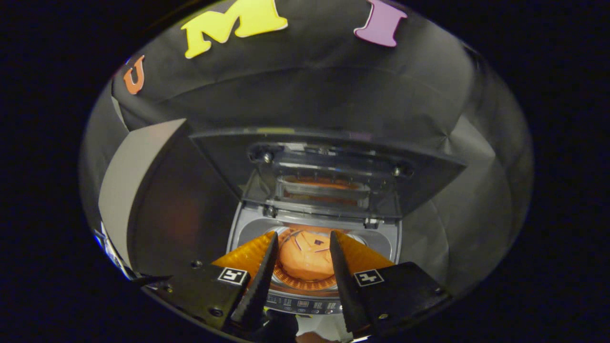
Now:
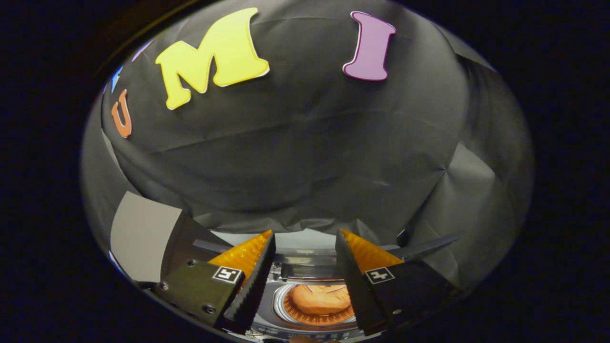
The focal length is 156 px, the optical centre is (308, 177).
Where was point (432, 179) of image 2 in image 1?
[433, 142]
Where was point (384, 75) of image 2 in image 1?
[393, 43]
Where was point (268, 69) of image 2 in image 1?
[286, 25]
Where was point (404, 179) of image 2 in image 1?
[405, 139]
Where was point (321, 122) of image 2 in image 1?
[330, 70]
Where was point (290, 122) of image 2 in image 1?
[301, 68]
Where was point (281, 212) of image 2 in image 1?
hidden
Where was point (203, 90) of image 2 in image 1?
[223, 40]
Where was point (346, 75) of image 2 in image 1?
[357, 37]
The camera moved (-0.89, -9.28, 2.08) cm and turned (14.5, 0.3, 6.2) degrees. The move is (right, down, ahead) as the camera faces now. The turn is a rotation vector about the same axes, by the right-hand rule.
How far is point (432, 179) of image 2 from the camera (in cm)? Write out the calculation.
In image 1: (433, 142)
Lens distortion: too large to triangulate
Depth by eye: about 46.9 cm
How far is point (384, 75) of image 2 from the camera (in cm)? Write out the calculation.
In image 1: (393, 43)
Lens distortion: too large to triangulate
Depth by eye: about 31.9 cm
